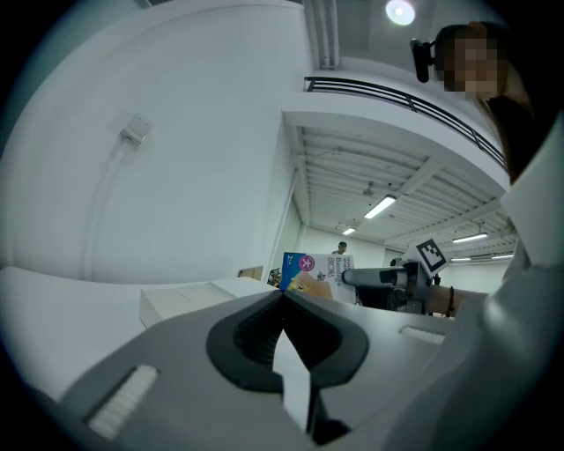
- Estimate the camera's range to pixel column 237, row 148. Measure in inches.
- Roughly 31.0 inches from the viewpoint.
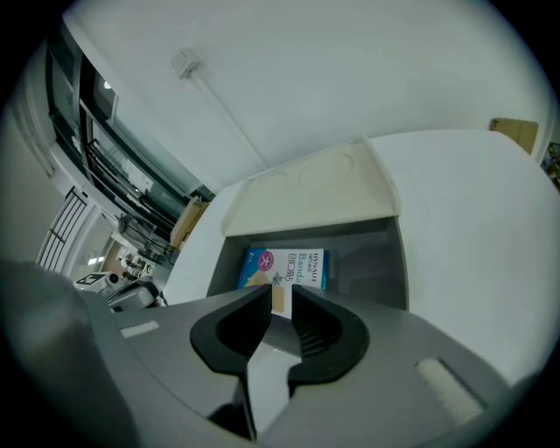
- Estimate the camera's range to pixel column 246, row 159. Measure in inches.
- Roughly 20.6 inches from the viewpoint.
